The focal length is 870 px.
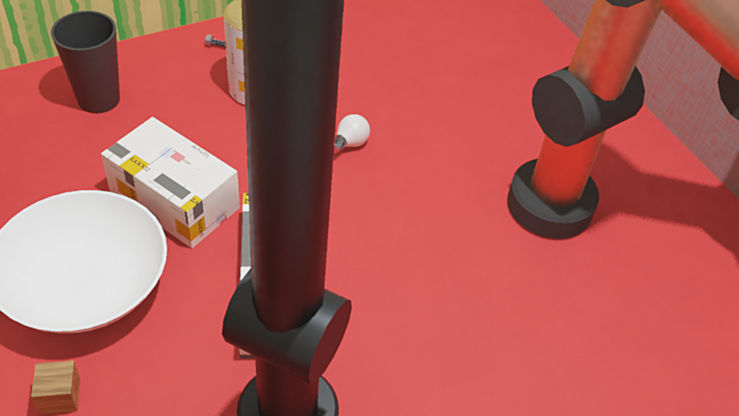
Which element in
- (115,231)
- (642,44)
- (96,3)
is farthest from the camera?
(96,3)

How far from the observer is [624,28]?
0.764m

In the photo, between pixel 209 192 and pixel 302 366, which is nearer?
pixel 302 366

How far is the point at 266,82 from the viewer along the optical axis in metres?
0.461

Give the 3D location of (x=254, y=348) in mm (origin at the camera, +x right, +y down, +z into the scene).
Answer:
(-86, 105, 649)

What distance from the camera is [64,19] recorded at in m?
0.995

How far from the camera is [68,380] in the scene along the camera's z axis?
0.778 meters

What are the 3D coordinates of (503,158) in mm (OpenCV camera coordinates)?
(162, -60, 1046)

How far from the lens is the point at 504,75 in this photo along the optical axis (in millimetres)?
1146

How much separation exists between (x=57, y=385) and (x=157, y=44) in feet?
1.706

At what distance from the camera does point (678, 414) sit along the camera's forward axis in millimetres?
836

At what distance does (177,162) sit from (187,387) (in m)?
0.243

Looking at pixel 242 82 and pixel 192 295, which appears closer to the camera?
pixel 192 295

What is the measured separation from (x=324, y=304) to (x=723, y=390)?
0.454m

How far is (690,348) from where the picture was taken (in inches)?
34.91

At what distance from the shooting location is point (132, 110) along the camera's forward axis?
105.5 centimetres

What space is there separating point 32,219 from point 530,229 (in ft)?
1.741
